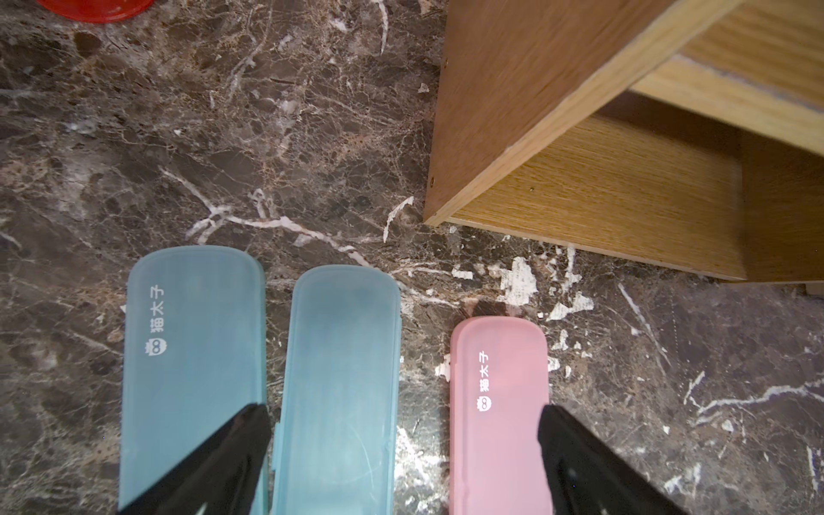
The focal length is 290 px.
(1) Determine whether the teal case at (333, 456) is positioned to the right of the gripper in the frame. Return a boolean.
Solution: false
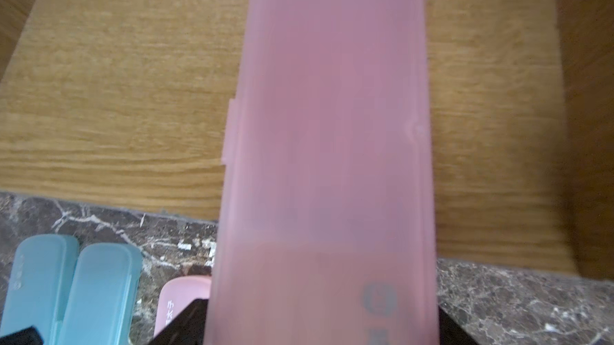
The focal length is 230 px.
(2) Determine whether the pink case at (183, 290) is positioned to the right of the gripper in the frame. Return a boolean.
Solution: false
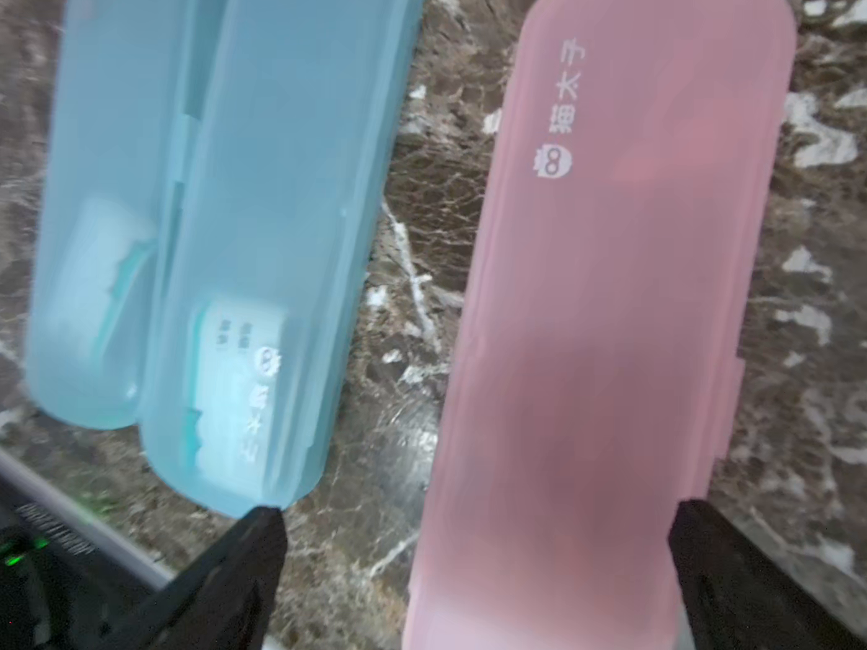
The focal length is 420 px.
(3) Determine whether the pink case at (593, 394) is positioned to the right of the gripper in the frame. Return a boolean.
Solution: true
